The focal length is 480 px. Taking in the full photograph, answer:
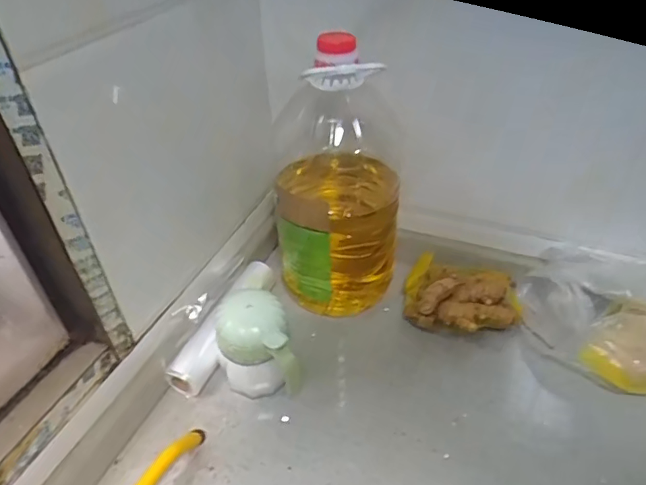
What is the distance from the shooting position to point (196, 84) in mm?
607

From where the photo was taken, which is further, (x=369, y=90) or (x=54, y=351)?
(x=369, y=90)

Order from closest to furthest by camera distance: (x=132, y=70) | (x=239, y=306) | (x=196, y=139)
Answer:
(x=239, y=306) < (x=132, y=70) < (x=196, y=139)

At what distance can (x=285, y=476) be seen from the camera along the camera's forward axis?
49.0cm

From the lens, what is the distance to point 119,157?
69.4 cm

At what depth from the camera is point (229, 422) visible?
1.752 ft

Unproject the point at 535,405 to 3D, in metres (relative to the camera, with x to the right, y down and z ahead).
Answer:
(0.243, 0.187, 0.544)

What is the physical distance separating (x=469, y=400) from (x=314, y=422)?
0.183 m

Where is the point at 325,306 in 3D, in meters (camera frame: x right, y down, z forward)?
(0.004, 0.085, 0.635)

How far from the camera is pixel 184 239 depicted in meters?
0.764

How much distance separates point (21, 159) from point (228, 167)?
13.72 inches

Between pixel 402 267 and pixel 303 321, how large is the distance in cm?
18.7

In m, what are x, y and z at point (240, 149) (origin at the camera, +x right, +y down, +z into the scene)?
(-0.115, -0.128, 0.659)

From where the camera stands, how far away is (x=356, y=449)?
0.511 metres

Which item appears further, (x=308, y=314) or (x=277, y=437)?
(x=308, y=314)

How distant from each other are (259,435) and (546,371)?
13.57 inches

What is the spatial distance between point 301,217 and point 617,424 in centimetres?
41.7

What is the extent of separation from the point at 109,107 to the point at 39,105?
9.0cm

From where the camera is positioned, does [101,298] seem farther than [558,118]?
Yes

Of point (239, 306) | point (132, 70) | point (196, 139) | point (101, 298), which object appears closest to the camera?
point (101, 298)

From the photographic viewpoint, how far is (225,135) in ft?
2.131

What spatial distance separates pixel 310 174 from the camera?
0.589m

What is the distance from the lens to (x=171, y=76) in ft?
1.970
